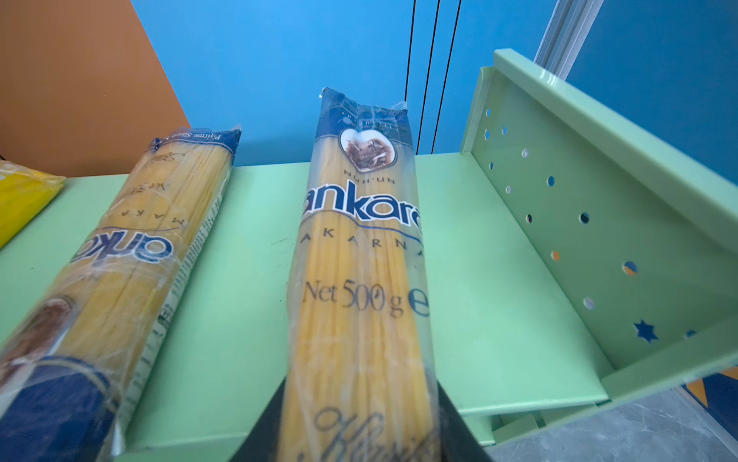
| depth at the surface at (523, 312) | 6 inches. |
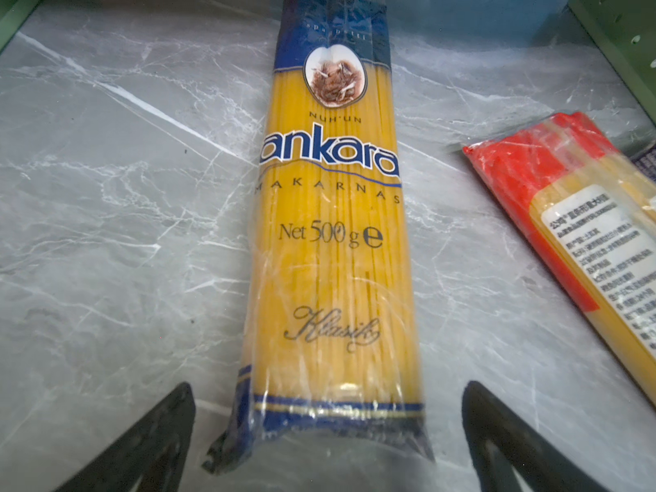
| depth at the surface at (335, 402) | 3 inches. |
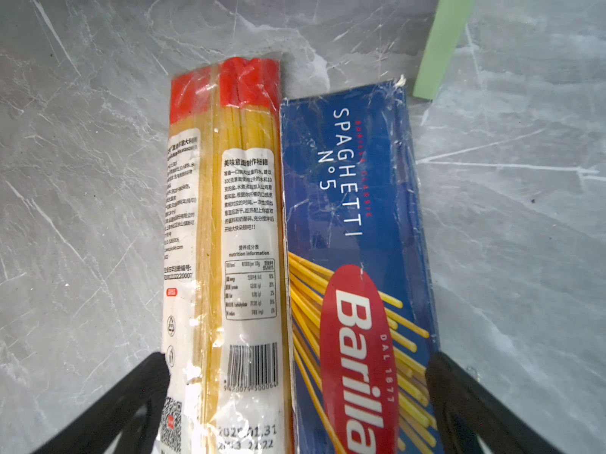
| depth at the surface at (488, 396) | 3 inches. |
